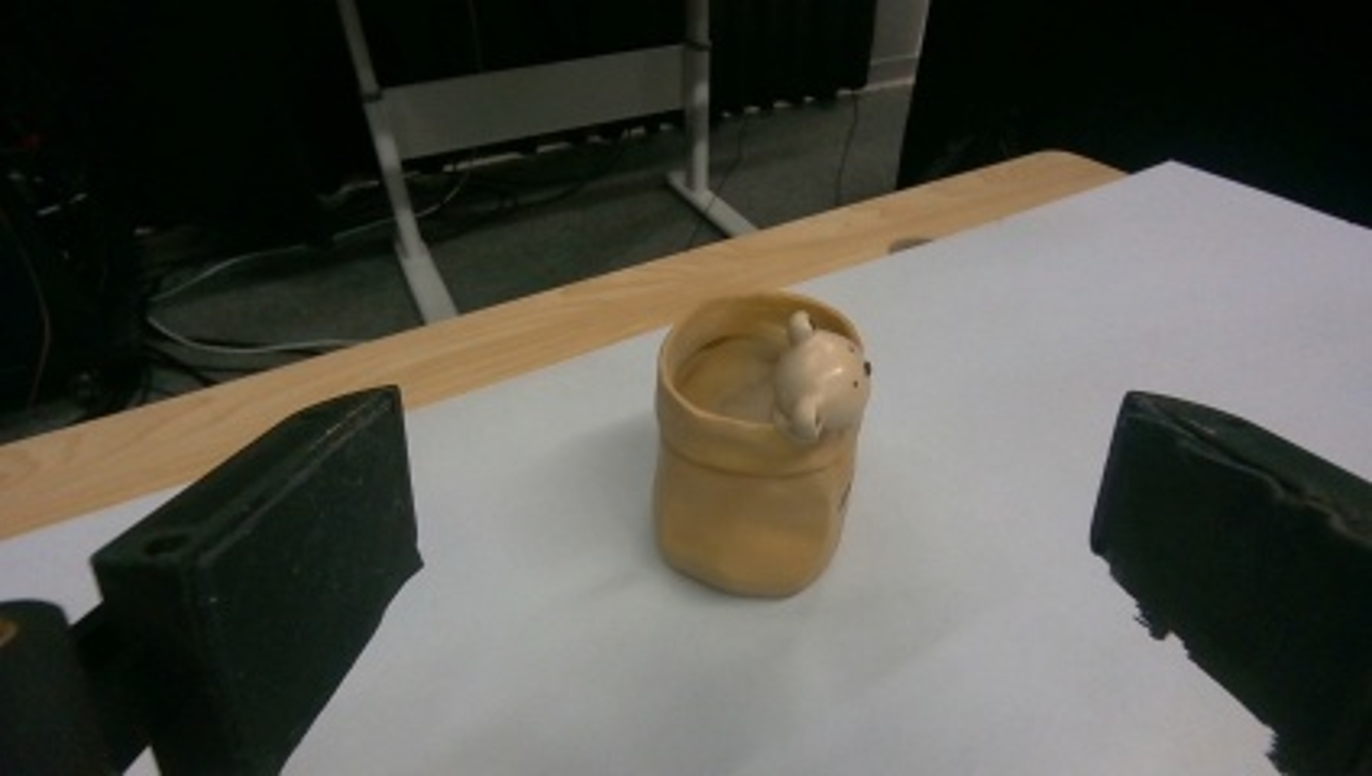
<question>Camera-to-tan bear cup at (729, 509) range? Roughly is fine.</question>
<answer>22 cm</answer>
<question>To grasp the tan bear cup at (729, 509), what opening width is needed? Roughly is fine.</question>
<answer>6 cm</answer>
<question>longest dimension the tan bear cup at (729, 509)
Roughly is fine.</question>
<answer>11 cm</answer>
